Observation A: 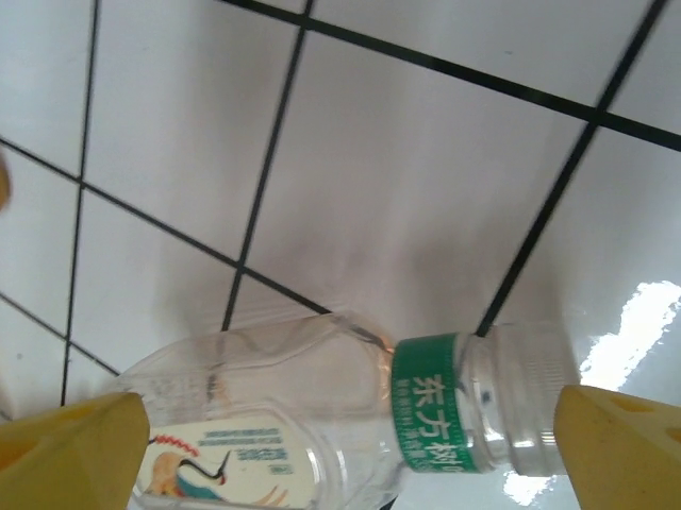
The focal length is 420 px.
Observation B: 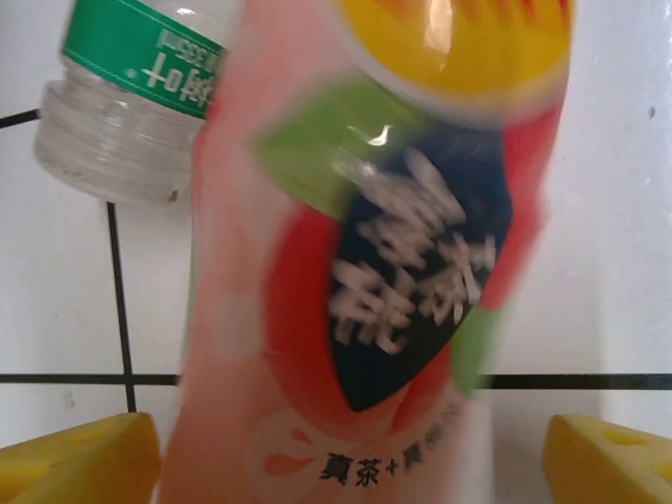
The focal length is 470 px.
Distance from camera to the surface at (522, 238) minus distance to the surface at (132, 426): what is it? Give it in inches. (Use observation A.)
It's 1.9 inches farther away.
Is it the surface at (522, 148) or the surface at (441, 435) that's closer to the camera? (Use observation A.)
That's the surface at (441, 435).
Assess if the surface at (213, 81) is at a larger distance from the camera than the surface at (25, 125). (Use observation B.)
Nope
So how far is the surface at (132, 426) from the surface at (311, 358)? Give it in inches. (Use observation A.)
~3.6 inches
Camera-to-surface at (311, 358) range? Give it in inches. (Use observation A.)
6.8 inches, roughly.
